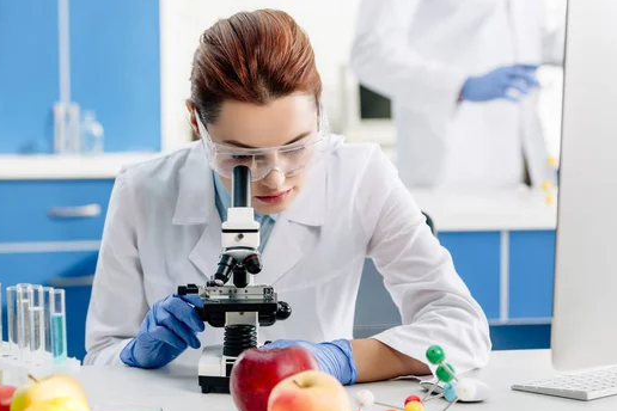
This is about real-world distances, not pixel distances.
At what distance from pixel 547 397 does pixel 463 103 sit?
2572 millimetres

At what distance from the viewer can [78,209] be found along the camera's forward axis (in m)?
3.81

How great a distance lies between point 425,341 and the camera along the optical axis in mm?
1579

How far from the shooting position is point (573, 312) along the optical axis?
121 cm

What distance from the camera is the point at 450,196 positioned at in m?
3.69

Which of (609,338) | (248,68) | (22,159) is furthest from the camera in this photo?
(22,159)

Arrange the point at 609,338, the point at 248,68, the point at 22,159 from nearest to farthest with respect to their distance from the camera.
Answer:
the point at 609,338 → the point at 248,68 → the point at 22,159

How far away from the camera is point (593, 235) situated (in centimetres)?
119

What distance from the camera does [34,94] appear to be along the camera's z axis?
4142mm

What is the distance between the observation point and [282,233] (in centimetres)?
187

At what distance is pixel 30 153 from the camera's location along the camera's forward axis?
4218 mm

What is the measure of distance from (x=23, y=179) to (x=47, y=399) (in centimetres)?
298

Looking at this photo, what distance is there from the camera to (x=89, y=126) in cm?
417

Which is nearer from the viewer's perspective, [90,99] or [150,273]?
[150,273]

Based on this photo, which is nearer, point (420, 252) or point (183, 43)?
point (420, 252)

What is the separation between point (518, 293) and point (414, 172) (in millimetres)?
658

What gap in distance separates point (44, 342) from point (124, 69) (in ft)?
9.32

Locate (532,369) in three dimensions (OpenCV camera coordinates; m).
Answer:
(0.36, 0.26, 1.56)

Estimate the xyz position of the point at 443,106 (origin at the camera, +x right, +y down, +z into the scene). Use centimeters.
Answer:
(50, -37, 366)

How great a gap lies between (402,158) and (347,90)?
89 cm

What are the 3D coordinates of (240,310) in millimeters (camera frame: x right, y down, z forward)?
(-92, 143, 1334)

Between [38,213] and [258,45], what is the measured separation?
2393mm

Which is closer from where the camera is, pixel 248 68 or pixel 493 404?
pixel 493 404
